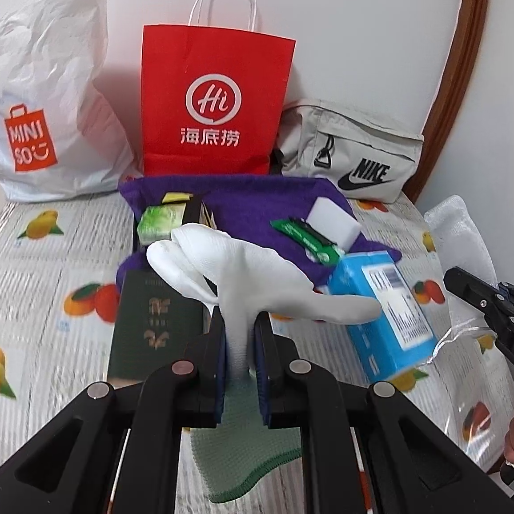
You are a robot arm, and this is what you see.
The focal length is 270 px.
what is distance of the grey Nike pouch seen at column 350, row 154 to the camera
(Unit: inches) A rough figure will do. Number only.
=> 18
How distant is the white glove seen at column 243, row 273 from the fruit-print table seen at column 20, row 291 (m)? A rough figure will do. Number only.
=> 0.32
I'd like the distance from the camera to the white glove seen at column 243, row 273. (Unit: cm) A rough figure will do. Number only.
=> 12
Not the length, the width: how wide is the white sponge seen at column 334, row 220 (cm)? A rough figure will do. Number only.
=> 5
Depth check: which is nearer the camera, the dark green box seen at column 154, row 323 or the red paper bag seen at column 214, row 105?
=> dark green box
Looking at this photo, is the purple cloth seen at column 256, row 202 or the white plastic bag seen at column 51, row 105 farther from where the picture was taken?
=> purple cloth
